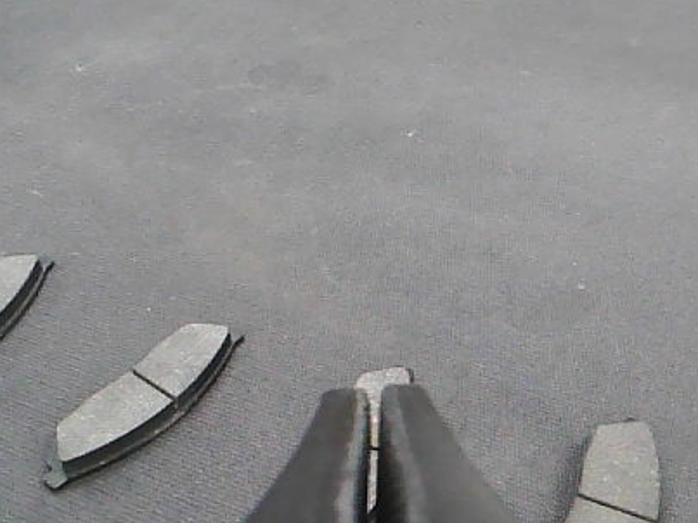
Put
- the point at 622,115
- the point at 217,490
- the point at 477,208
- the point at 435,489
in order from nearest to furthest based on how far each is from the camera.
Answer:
the point at 435,489
the point at 217,490
the point at 477,208
the point at 622,115

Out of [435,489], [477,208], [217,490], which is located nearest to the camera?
[435,489]

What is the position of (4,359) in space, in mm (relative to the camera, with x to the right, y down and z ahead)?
(-179, 51, 455)

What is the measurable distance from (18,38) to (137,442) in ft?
1.49

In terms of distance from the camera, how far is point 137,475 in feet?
1.31

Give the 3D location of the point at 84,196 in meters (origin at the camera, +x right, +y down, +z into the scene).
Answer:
(-0.169, -0.042, 0.555)

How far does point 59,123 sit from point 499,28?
0.36 meters

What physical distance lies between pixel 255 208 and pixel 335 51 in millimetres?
207

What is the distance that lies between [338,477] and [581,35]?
0.66m

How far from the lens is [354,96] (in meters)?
0.63

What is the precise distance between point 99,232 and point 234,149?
111 millimetres

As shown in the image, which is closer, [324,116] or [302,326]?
[302,326]

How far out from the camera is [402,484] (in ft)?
0.30

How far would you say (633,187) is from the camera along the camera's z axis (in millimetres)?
539

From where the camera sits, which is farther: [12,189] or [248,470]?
[12,189]

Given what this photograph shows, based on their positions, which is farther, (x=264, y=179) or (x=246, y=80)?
(x=246, y=80)

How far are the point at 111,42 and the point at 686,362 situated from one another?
0.52 m

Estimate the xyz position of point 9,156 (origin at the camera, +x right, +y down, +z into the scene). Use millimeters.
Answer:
(-231, -72, 592)

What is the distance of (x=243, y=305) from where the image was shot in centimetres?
47.6

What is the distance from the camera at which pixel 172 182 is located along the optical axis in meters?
0.56

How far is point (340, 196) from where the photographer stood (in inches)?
21.36

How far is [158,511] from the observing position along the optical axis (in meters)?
0.38

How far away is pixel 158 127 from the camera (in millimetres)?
611
